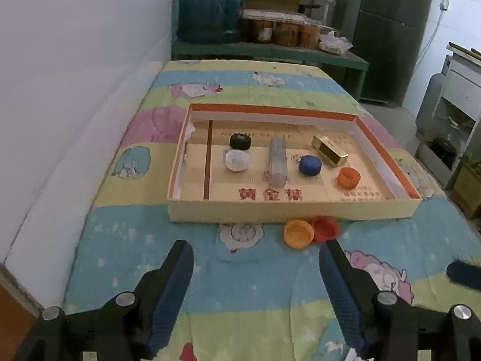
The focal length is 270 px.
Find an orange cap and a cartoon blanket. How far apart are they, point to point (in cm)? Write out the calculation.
Orange cap: at (299, 233), depth ≈ 27.1 cm
Cartoon blanket: at (257, 311), depth ≈ 20.5 cm
Gap across the image ≈ 6.8 cm
Depth gap = 27.1 - 20.5 = 6.6 cm
Total distance = sqrt(gap across the image^2 + depth gap^2) = sqrt(6.8^2 + 6.6^2) = 9.5 cm
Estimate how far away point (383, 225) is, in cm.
29.8
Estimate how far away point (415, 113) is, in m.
2.13
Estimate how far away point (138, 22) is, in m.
0.42
